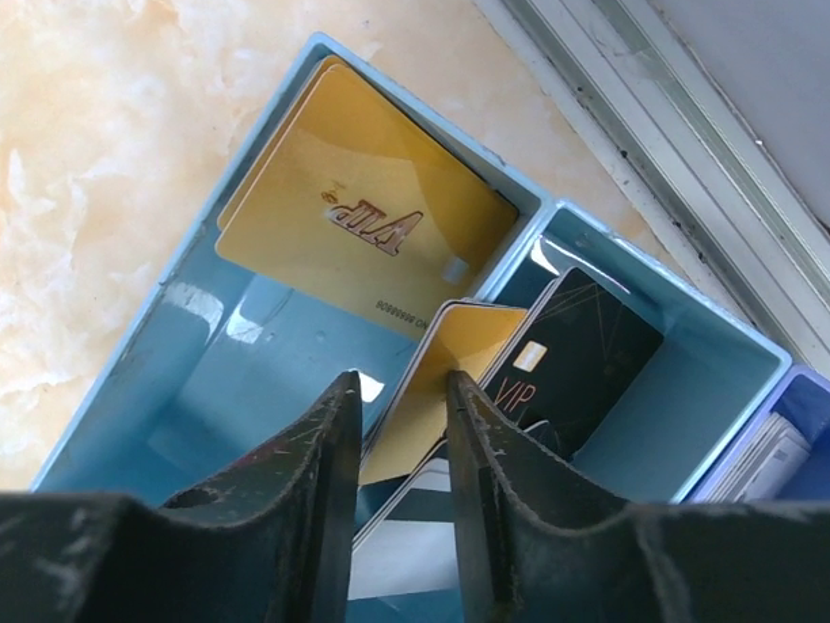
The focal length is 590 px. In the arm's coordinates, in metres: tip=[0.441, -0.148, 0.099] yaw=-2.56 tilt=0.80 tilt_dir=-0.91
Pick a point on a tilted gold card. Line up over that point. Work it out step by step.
Tilted gold card: at (448, 365)
Spot straight below the gripper: (403, 382)
Gap right in the image ≈ 0.011 m
Gap up in the image ≈ 0.006 m
Image right, in the arm's axes = (cos(yaw), sin(yaw)) = (cos(-2.56), sin(-2.56)) = (-0.836, -0.549)
Image up, in the arm's axes = (-sin(yaw), cos(yaw)) = (0.549, -0.836)
Move = gap right · image right + gap up · image up = 0.011 · (-0.836, -0.549) + 0.006 · (0.549, -0.836) = (-0.006, -0.011) m
New position = tip + move = (0.441, -0.148) + (-0.006, -0.011) = (0.435, -0.159) m
Distance to move = √((-0.006)² + (-0.011)²) = 0.013 m
Already lined up (within 0.02 m)? 0.013 < 0.02, so yes
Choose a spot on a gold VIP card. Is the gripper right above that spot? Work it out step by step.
Gold VIP card: at (365, 209)
Spot straight below the gripper: (403, 382)
Gap right in the image ≈ -0.012 m
Gap up in the image ≈ 0.044 m
Image right, in the arm's axes = (cos(yaw), sin(yaw)) = (cos(-2.56), sin(-2.56)) = (-0.836, -0.549)
Image up, in the arm's axes = (-sin(yaw), cos(yaw)) = (0.549, -0.836)
Move = gap right · image right + gap up · image up = -0.012 · (-0.836, -0.549) + 0.044 · (0.549, -0.836) = (0.034, -0.030) m
New position = tip + move = (0.441, -0.148) + (0.034, -0.030) = (0.475, -0.178) m
Distance to move = √(0.034² + (-0.030)²) = 0.045 m
Lined up (within 0.02 m)? 0.045 ≥ 0.02, so no
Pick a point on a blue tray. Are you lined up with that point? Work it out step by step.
Blue tray: at (238, 380)
Spot straight below the gripper: (403, 382)
Gap right in the image ≈ -0.072 m
Gap up in the image ≈ -0.017 m
Image right, in the arm's axes = (cos(yaw), sin(yaw)) = (cos(-2.56), sin(-2.56)) = (-0.836, -0.549)
Image up, in the arm's axes = (-sin(yaw), cos(yaw)) = (0.549, -0.836)
Move = gap right · image right + gap up · image up = -0.072 · (-0.836, -0.549) + (-0.017) · (0.549, -0.836) = (0.051, 0.054) m
New position = tip + move = (0.441, -0.148) + (0.051, 0.054) = (0.492, -0.094) m
Distance to move = √(0.051² + 0.054²) = 0.074 m
Lined up (within 0.02 m)? 0.074 ≥ 0.02, so no
